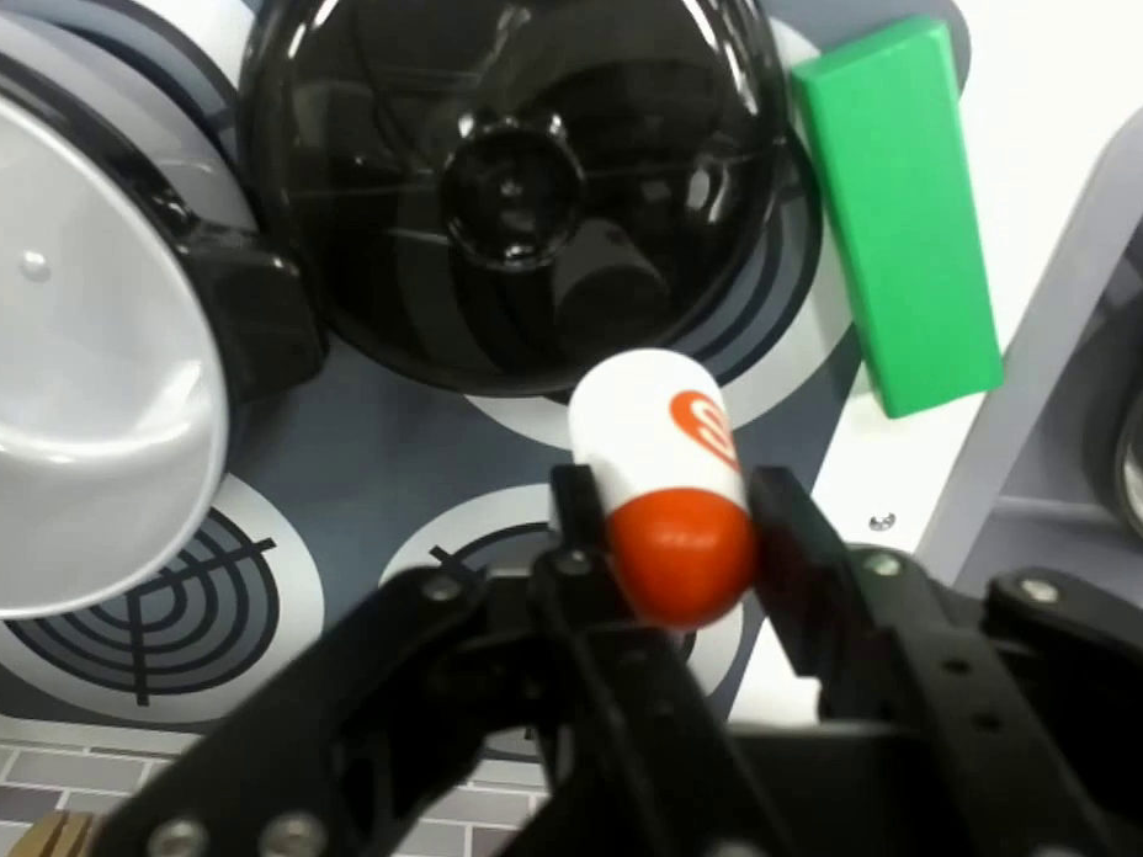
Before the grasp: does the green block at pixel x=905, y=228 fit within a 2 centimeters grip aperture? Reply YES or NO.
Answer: NO
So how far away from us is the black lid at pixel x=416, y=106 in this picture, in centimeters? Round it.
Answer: 19
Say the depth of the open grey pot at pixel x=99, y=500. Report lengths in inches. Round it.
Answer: 9
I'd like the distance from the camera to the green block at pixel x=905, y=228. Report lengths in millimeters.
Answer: 203
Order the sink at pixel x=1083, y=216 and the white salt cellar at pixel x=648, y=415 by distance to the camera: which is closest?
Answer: white salt cellar
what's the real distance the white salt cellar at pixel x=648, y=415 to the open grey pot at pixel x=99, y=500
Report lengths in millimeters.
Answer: 148
